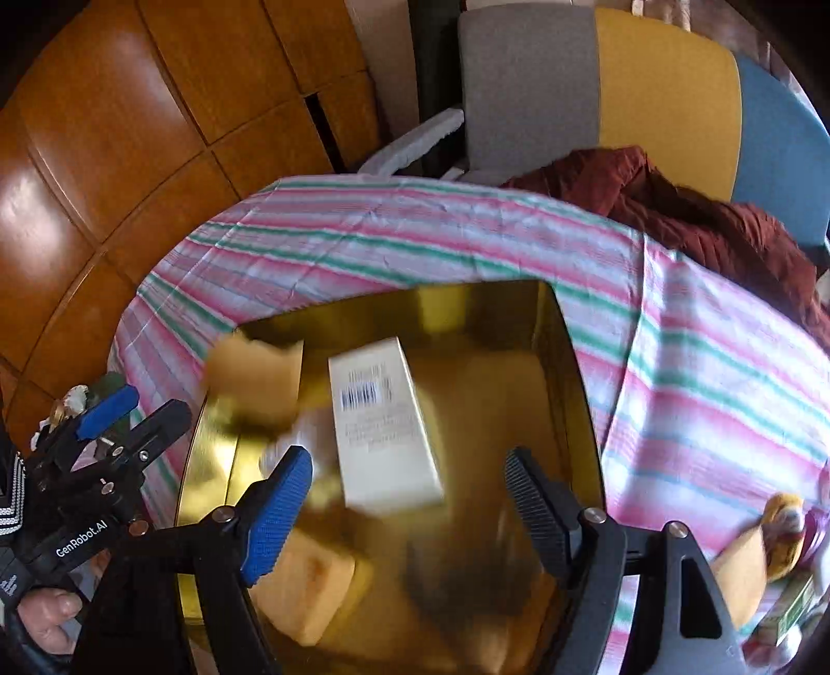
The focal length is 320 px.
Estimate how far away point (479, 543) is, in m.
0.175
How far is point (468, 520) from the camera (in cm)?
18.5
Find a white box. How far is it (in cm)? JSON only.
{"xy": [387, 465], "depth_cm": 16.4}
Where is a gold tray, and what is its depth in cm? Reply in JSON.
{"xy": [456, 584], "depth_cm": 16.3}
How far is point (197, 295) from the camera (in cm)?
43.7
